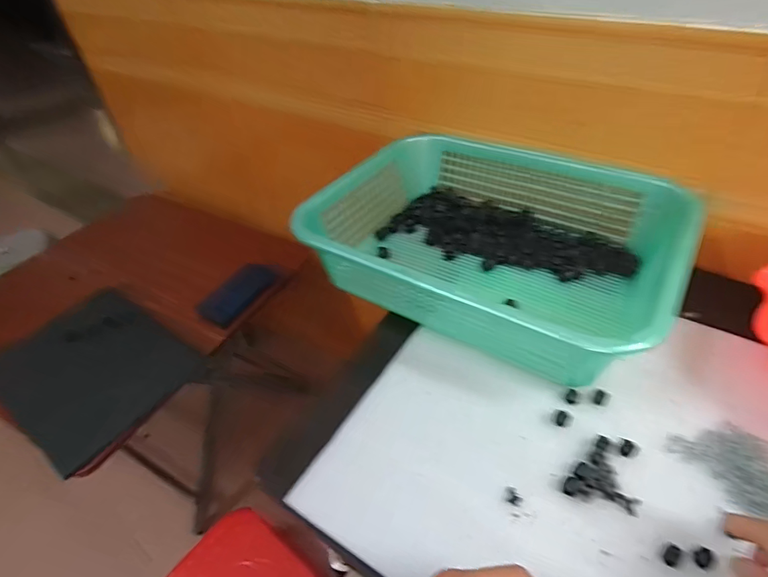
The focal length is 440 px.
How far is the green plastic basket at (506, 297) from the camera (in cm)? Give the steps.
Endpoints: (297, 206), (669, 332)
Actual span ≈ 46.2 cm
Apparent span = √((669 − 297)² + (332 − 206)²) = 393 px
Depth = focal length × actual span ÷ apparent span = 440 × 46.2 ÷ 393 = 51.7 cm
